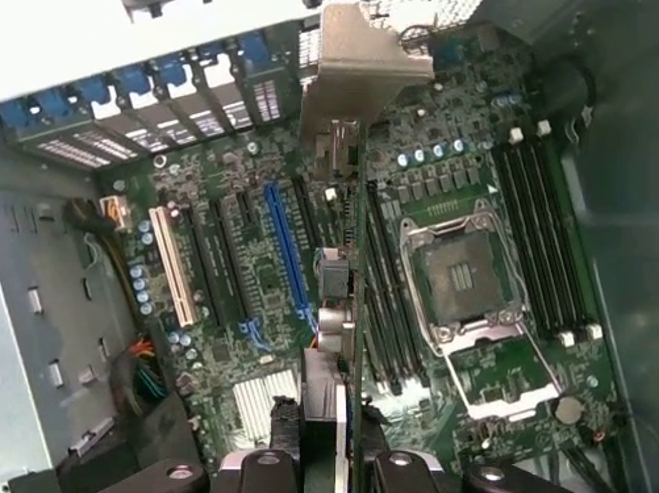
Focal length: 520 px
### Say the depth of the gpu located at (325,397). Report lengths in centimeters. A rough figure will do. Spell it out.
fourteen centimetres

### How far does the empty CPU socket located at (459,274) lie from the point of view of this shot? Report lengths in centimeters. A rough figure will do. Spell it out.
thirty-eight centimetres

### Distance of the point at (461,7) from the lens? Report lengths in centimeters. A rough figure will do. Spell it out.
thirty-one centimetres

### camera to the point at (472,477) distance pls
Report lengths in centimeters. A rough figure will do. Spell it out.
ten centimetres

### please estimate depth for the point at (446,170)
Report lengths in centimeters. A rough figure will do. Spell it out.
thirty-eight centimetres

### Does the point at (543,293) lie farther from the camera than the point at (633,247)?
yes

